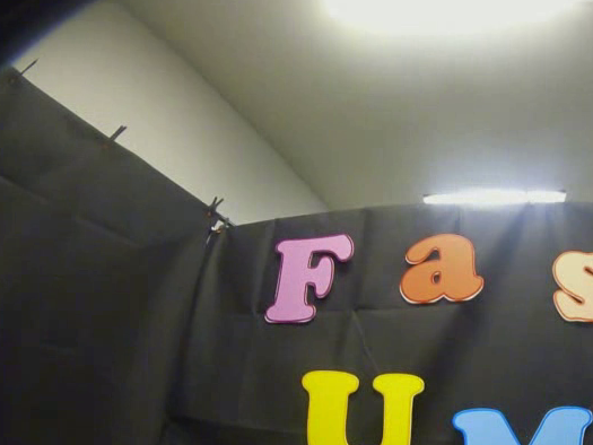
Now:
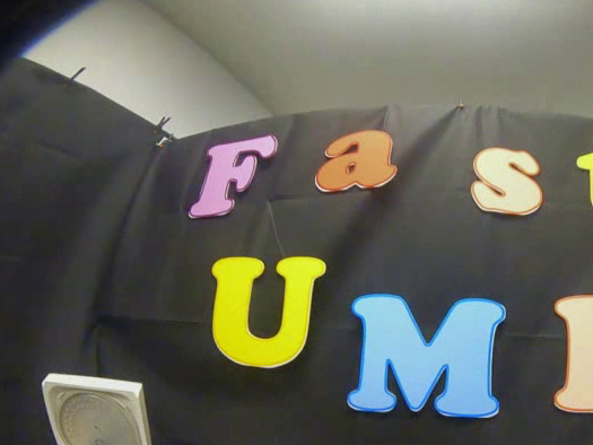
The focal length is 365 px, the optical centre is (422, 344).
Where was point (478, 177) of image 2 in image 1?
[558, 286]
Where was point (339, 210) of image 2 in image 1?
[428, 322]
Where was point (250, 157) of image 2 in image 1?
[325, 258]
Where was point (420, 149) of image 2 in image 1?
[501, 256]
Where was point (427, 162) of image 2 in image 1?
[509, 270]
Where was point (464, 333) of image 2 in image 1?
[557, 439]
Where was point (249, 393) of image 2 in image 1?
out of view
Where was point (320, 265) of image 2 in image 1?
[418, 383]
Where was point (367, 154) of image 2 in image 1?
[451, 262]
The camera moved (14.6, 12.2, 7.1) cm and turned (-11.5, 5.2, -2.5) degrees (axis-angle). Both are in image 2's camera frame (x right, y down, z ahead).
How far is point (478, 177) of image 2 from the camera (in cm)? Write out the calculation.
Same point in image 1: (558, 286)
Lens distortion: too large to triangulate
Depth ≈ 81.4 cm
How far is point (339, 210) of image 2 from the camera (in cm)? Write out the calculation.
Same point in image 1: (428, 322)
Lens distortion: too large to triangulate
Depth ≈ 81.3 cm
